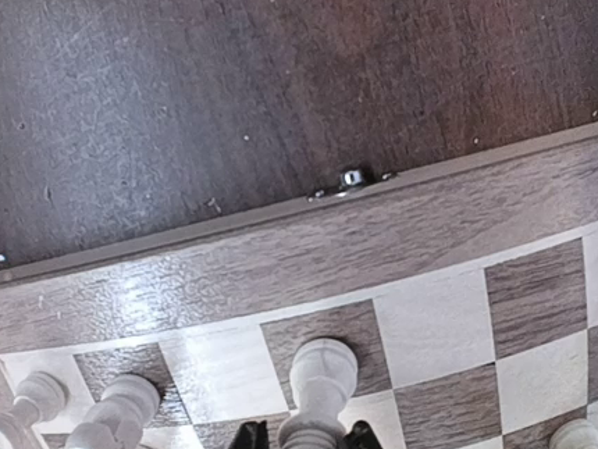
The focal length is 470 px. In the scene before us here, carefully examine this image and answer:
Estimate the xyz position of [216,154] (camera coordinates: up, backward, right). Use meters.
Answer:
(0.021, -0.139, -0.025)

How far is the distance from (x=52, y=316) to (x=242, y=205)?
0.069 meters

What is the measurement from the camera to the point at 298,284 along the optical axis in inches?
4.79

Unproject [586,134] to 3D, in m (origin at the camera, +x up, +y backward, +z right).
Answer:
(0.024, -0.116, 0.082)

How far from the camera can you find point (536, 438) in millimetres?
131

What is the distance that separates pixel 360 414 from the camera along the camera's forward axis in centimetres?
13.1

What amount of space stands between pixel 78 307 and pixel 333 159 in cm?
8.7

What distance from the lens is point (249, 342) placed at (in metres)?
0.126

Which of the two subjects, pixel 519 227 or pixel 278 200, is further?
pixel 278 200

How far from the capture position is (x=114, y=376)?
0.434 feet

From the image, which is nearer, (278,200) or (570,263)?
(570,263)

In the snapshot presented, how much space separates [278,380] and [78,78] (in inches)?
4.37

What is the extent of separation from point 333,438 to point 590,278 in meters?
0.086

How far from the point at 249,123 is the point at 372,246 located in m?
0.052

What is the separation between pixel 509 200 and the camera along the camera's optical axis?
0.114 m

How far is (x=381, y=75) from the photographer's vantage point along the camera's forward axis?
13.1 cm

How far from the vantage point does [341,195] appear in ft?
0.416

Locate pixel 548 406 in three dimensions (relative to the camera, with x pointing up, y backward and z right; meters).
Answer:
(-0.059, -0.128, 0.078)

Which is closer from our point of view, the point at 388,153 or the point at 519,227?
the point at 519,227

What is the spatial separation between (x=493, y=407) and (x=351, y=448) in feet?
0.226

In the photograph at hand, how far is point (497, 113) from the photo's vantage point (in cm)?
13.2
